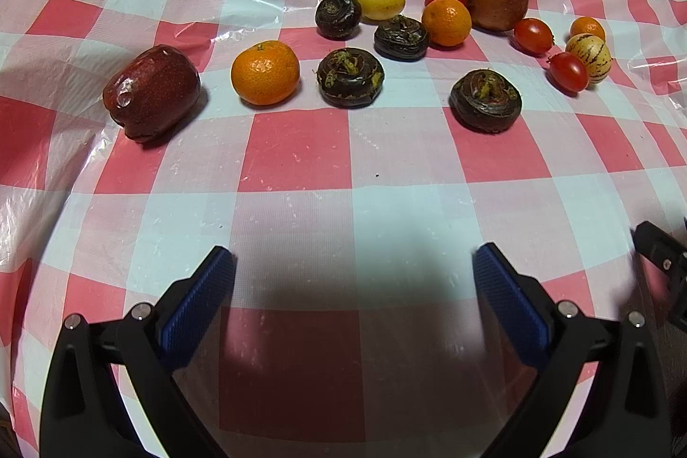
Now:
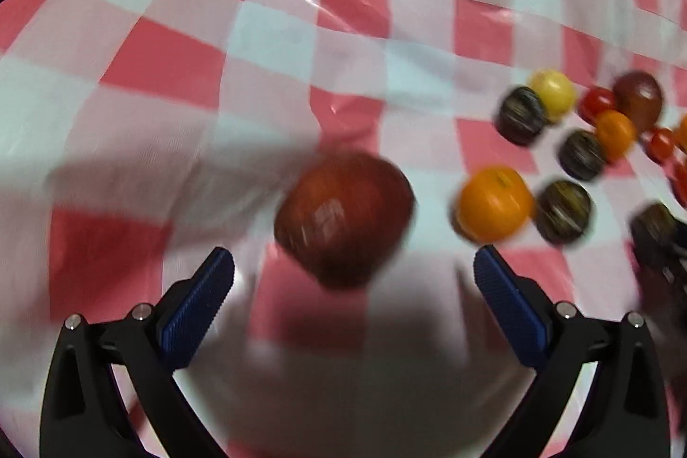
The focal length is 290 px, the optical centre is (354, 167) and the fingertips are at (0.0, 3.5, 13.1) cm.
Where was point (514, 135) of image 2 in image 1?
[329, 32]
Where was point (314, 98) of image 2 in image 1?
[161, 28]
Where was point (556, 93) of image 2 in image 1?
out of view
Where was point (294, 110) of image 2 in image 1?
[140, 35]
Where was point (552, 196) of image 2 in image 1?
[327, 62]
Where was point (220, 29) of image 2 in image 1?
out of view
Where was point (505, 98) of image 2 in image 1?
[321, 3]
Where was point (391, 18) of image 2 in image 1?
out of view
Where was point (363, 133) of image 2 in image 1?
[196, 47]
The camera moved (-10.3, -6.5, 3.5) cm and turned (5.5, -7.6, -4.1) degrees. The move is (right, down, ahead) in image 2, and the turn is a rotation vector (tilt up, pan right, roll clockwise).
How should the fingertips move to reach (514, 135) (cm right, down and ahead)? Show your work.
Same point in image 1: (329, 32)
Lens distortion: too large to triangulate
Estimated depth ≈ 19.1 cm
Right of the camera ≈ 11.9 cm
Down from the camera ≈ -2.4 cm
Offset = (right, down, depth) − fingertips = (11.9, -2.4, 19.1) − (0.0, 3.5, 13.1) = (11.9, -5.9, 6.0) cm
Between the fingers? no
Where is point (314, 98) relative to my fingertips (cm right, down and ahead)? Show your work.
Same point in image 1: (161, 28)
Lens distortion: too large to triangulate
Estimated depth ≈ 17.9 cm
Right of the camera = (x − centre x) × depth ÷ focal length = (314 − 354) × 17.9 ÷ 290 = -2.5 cm
Down from the camera = (y − centre y) × depth ÷ focal length = (98 − 167) × 17.9 ÷ 290 = -4.3 cm
Offset = (right, down, depth) − fingertips = (-2.5, -4.3, 17.9) − (0.0, 3.5, 13.1) = (-2.5, -7.8, 4.8) cm
Between the fingers? no
